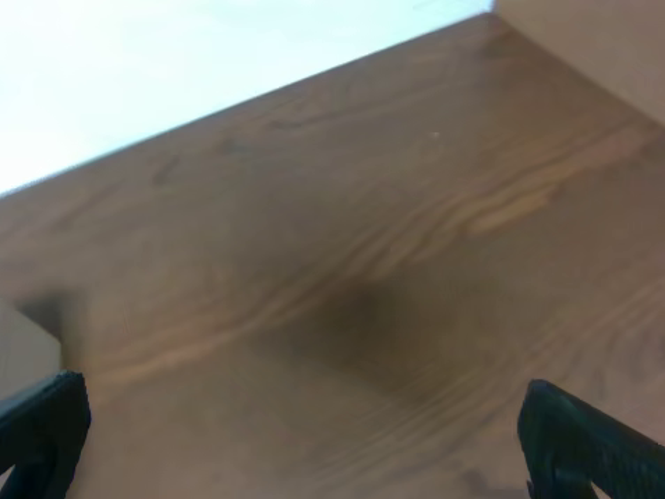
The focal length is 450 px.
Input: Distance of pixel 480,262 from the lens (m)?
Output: 0.453
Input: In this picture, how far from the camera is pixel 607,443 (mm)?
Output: 71
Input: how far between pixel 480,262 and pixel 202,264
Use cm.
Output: 28.5
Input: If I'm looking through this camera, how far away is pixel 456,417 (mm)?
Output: 370
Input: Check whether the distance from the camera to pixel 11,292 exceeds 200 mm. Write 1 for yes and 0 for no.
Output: 1
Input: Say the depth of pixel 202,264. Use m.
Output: 0.481
